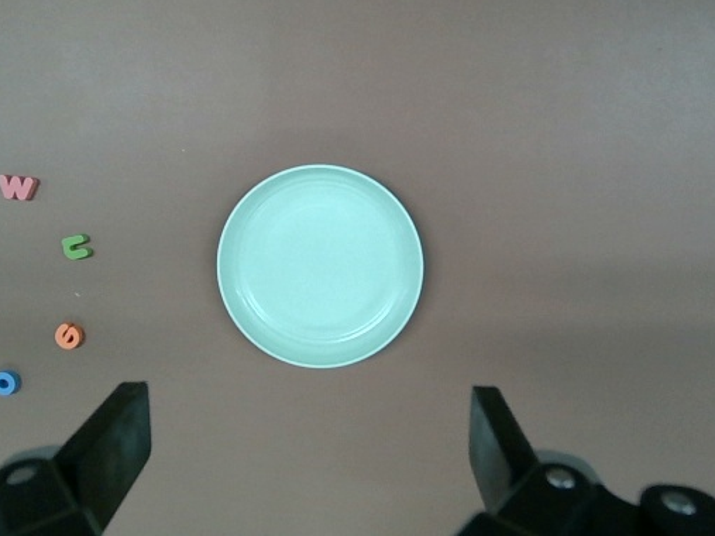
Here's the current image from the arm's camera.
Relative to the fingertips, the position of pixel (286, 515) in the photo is lower.
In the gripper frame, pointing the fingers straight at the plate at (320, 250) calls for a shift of 0.015 m to the left and 0.034 m down.
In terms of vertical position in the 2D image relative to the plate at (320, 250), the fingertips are further down.
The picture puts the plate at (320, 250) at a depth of 0.542 m.
